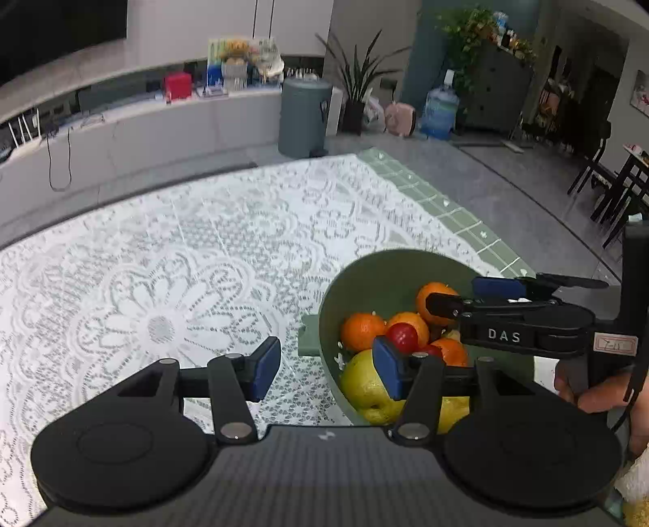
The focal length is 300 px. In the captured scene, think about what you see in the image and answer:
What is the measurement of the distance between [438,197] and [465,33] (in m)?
2.280

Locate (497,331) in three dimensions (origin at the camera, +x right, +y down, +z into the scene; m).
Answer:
(0.102, 0.036, 0.157)

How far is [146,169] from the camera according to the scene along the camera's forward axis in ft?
4.102

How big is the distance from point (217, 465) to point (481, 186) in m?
1.956

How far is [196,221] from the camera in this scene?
0.405 metres

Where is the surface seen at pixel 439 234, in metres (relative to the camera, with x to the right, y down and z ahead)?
(0.183, -0.058, 0.461)

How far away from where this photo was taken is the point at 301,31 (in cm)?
138.2

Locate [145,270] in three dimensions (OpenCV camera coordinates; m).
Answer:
(-0.222, 0.000, 0.326)

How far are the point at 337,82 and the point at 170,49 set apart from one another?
1053 mm

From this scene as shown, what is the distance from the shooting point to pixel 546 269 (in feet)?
3.837

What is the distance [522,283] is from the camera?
0.219 m

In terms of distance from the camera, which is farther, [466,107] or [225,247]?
[466,107]

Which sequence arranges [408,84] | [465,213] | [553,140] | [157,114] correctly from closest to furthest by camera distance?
[465,213]
[157,114]
[408,84]
[553,140]

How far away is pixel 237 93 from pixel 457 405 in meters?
1.589

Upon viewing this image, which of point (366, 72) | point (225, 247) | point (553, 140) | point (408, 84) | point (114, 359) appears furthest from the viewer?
point (553, 140)

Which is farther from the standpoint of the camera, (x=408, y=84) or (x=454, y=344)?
(x=408, y=84)

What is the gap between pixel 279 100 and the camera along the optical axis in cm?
139.8

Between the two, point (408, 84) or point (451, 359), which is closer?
point (451, 359)

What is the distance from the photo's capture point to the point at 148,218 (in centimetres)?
39.8

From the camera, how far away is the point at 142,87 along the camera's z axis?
117.8 cm

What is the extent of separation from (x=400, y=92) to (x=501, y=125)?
1.366 metres

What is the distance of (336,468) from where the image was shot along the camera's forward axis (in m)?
0.049

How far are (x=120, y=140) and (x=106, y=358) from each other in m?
1.310
